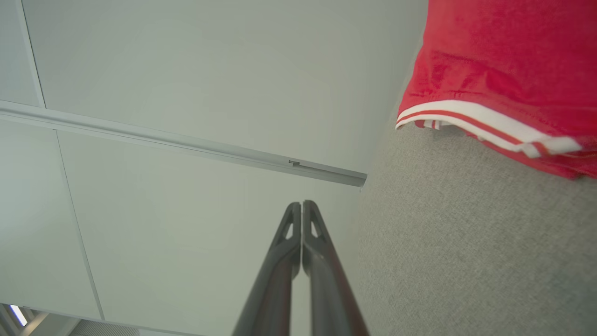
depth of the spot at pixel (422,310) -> 205 mm
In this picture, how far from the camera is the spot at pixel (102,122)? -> 685 mm
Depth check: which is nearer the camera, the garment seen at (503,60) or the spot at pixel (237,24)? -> the garment seen at (503,60)
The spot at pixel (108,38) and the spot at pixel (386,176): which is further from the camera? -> the spot at pixel (108,38)
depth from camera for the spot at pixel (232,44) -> 600 mm
